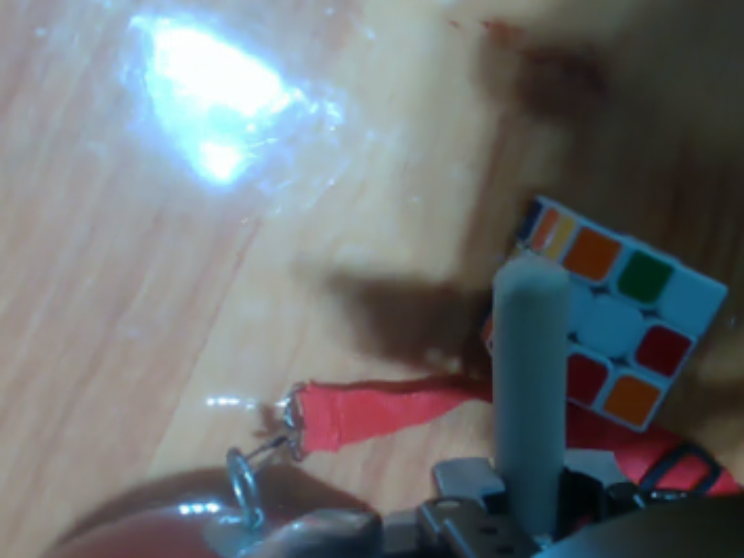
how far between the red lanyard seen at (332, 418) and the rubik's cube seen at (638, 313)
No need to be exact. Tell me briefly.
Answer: Around 12 cm, point to point.
